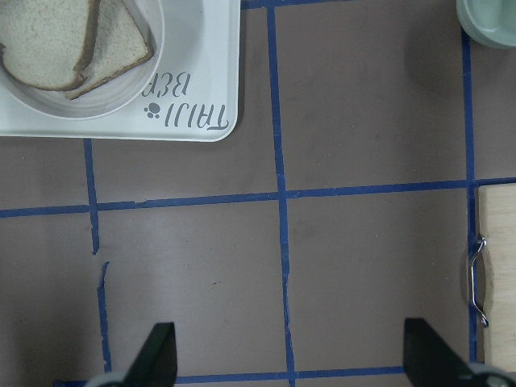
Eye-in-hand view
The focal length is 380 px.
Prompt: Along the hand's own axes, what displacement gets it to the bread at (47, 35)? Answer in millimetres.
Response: left by 259 millimeters, up by 209 millimeters, forward by 297 millimeters

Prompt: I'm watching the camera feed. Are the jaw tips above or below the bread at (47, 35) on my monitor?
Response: below

